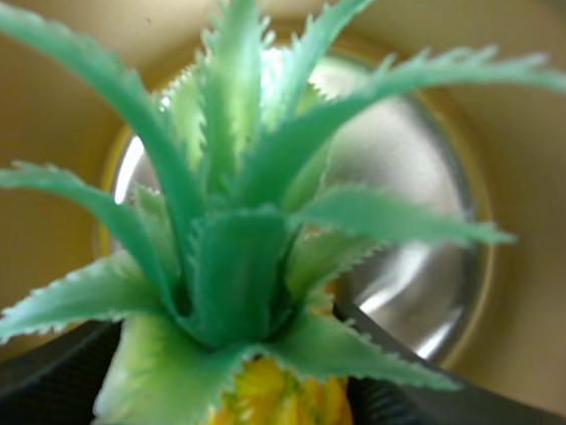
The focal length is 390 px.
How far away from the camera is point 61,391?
0.263ft

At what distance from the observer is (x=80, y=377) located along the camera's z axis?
0.087m

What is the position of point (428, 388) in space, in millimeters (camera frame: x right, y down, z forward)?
(26, 31, 70)

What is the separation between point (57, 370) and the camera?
7.9 centimetres

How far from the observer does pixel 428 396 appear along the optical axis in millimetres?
66

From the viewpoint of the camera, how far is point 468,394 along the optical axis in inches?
2.62

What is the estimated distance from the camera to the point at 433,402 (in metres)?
0.064

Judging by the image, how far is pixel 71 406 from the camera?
3.32 inches

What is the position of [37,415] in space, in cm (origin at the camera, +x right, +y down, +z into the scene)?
(-4.6, 3.8, 7.4)

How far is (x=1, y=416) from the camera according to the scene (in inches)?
2.55

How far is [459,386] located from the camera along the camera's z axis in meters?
0.071
